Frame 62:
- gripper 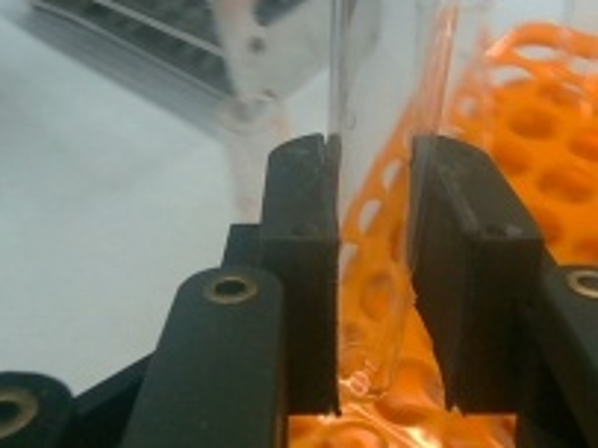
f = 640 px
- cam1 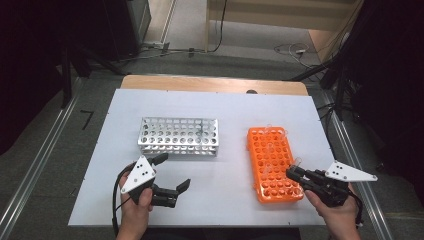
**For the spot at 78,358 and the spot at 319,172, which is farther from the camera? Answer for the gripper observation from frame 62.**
The spot at 78,358.

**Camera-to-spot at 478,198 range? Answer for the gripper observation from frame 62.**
8.4 cm.

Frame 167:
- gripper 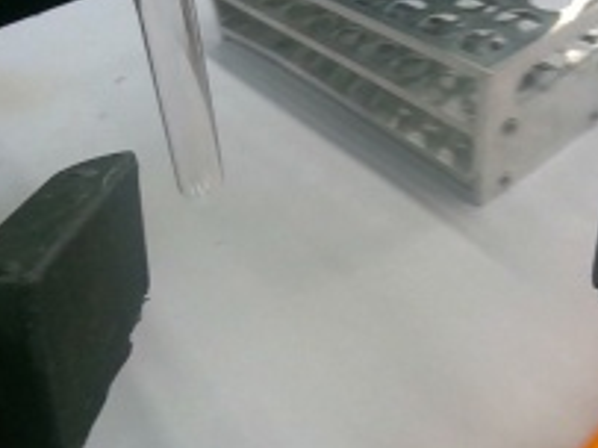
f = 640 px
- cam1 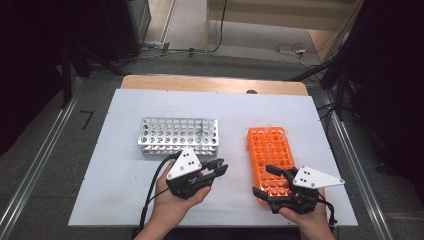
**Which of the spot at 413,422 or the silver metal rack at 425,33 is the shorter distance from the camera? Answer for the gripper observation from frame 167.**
The spot at 413,422.

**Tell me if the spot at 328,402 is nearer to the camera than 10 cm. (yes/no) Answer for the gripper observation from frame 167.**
No.

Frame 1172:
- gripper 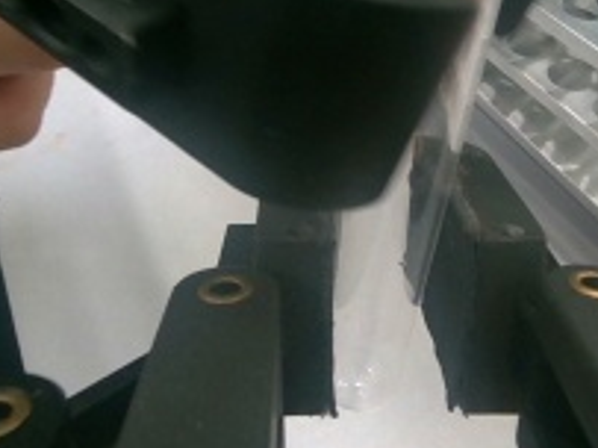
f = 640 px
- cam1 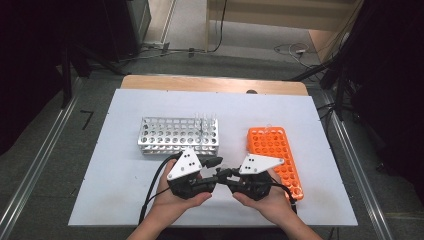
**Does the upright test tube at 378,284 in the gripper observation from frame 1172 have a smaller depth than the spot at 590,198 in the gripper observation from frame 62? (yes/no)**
Yes.

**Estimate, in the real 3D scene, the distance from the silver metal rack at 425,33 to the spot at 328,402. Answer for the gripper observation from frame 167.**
16.0 cm.

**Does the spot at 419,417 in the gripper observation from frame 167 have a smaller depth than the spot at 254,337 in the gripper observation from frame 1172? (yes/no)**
No.

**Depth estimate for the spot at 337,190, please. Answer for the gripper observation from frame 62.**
8.6 cm.

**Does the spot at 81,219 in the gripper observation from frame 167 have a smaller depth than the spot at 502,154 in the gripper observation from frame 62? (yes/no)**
Yes.

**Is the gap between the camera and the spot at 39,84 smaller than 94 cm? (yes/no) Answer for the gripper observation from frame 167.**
Yes.

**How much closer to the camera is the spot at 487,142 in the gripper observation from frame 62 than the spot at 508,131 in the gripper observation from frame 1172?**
5.8 cm.

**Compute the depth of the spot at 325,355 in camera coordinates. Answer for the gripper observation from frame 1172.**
8.2 cm.

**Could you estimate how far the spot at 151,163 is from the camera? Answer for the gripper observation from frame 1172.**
29.2 cm.

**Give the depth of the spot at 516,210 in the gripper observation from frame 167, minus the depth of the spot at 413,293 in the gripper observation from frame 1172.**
19.8 cm.

